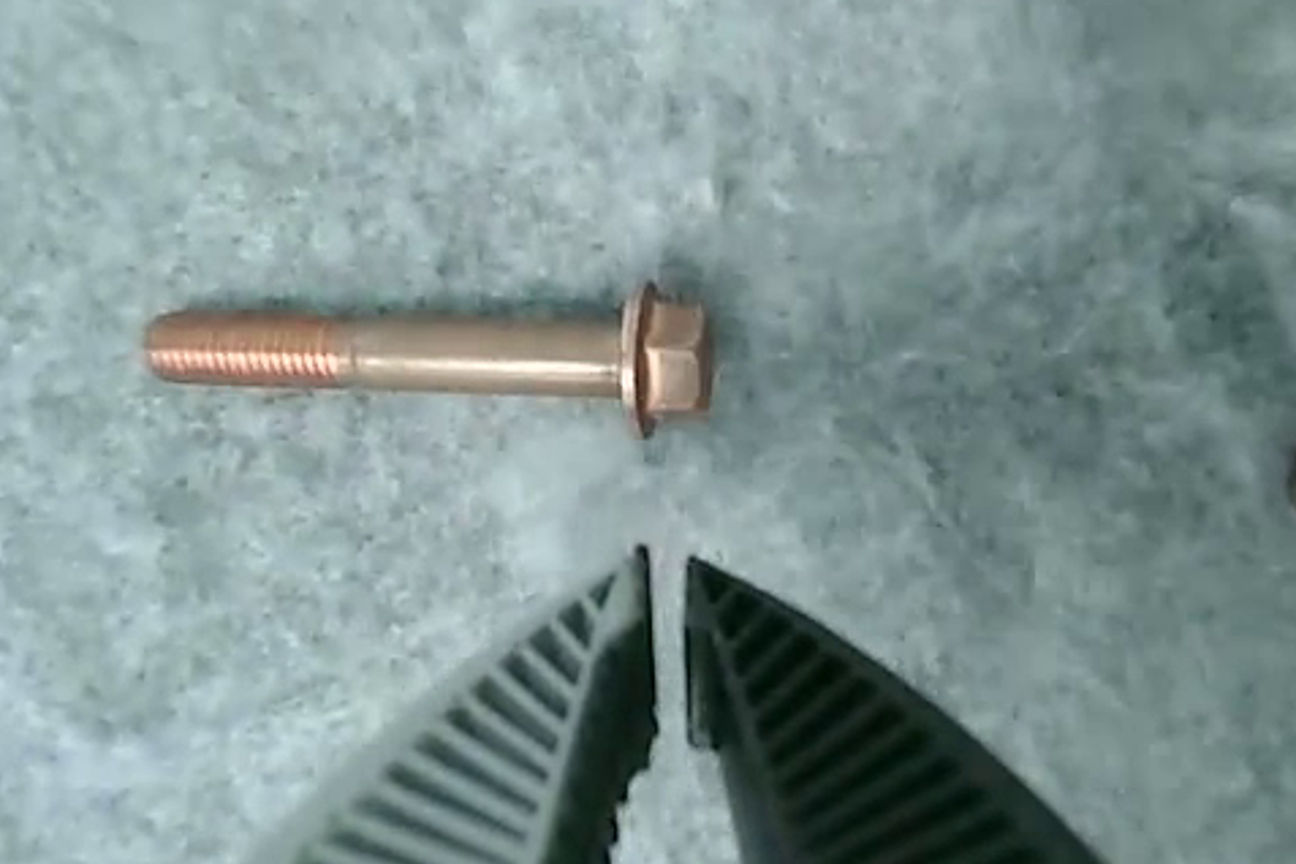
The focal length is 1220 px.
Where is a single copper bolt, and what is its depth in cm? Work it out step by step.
Pixel: (430, 357)
Edge pixels: (198, 384), (711, 356)
Apparent size = sqrt((711 - 198)**2 + (384 - 356)**2) = 514 px
True size ~ 6.8 cm
Distance = focal length * true size / apparent size = 1220 * 6.8 / 514 = 16.1 cm
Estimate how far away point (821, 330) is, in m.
0.164
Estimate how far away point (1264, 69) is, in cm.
16.1
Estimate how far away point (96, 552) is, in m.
0.166
